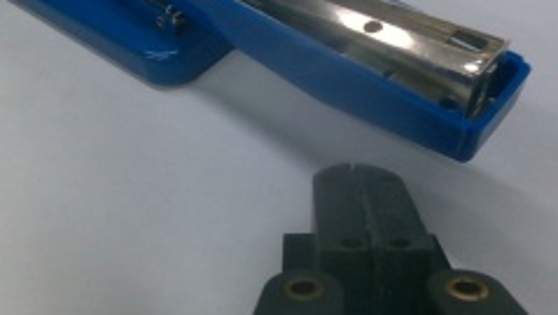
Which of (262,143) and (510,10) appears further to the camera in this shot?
(510,10)

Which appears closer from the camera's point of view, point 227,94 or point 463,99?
point 463,99

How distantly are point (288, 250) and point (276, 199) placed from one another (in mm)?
44

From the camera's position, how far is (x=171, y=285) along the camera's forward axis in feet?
0.379

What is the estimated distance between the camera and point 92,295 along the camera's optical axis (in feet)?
0.380

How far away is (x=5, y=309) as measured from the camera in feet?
0.379

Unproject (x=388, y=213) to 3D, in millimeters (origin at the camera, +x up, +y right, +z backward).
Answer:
(-9, 18, -80)

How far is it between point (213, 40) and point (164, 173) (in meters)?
0.043

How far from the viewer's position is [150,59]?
5.75 inches

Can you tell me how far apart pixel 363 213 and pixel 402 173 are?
0.052 meters

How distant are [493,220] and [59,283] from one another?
10.3 centimetres

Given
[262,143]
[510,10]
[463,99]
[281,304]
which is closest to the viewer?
[281,304]

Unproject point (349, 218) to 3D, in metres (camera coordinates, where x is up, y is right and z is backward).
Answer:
(-0.010, 0.011, -0.080)

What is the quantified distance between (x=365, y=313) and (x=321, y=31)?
0.063 m

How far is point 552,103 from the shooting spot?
0.456 ft

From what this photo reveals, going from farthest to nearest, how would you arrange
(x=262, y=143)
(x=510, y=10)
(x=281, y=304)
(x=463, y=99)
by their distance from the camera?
(x=510, y=10), (x=262, y=143), (x=463, y=99), (x=281, y=304)

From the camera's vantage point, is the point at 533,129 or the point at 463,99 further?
the point at 533,129

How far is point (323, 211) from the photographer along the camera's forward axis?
0.084 m

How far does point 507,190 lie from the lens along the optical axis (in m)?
0.124

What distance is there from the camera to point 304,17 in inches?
4.45

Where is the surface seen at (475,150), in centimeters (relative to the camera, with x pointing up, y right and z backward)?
(0.1, 3.9, -9.8)

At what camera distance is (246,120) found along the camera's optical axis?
0.142 meters

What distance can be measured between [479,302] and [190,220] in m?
0.079
